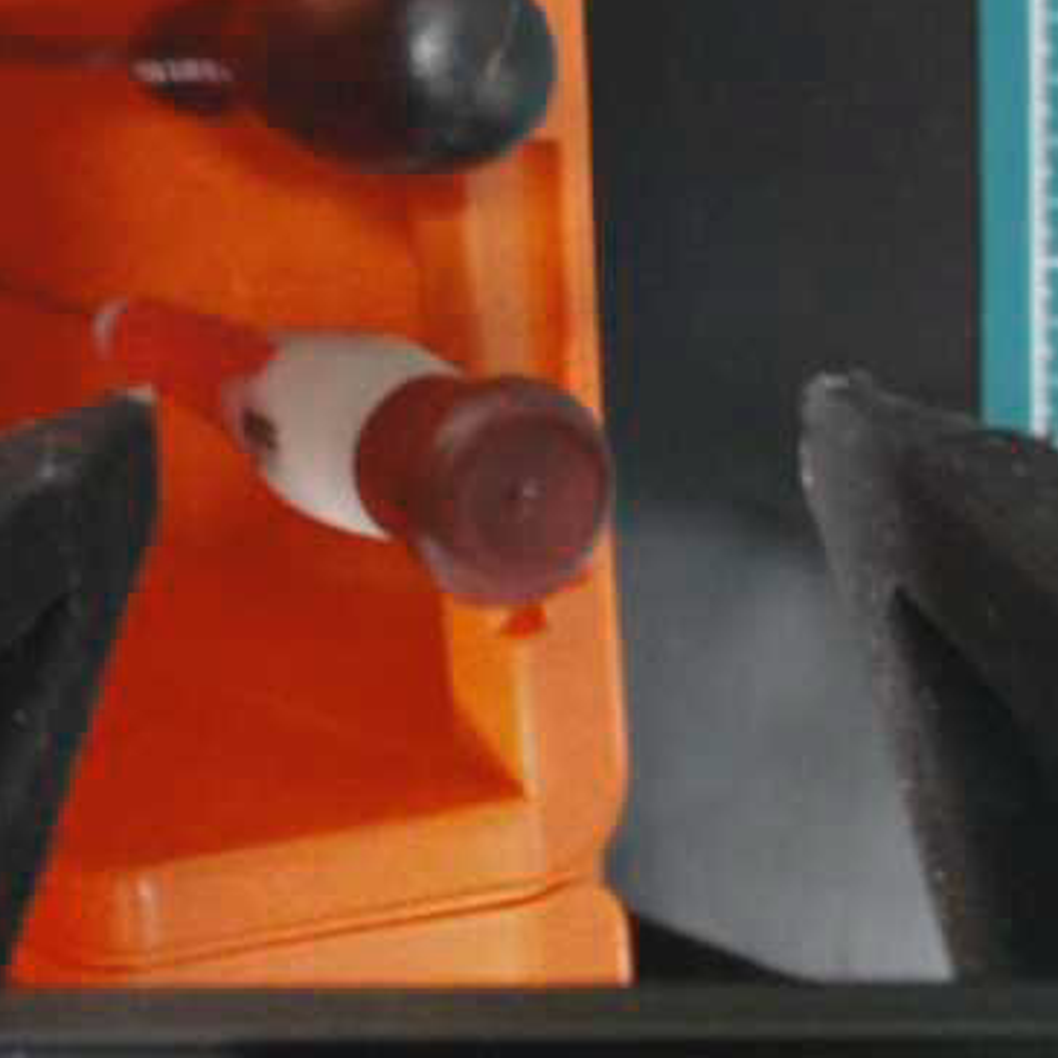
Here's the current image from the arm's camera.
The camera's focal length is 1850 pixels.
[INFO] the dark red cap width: 0.8 inches.
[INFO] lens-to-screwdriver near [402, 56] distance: 5.8 inches.
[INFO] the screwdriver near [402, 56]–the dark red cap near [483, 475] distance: 1.3 inches.
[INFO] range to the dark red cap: 5.8 inches.
